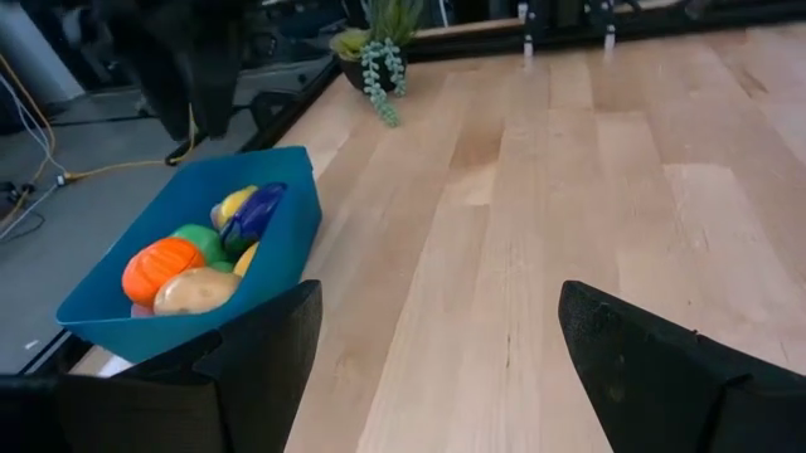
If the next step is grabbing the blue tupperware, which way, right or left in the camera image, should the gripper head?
Left

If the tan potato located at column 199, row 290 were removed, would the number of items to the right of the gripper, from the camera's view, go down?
No

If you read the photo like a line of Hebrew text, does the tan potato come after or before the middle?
After

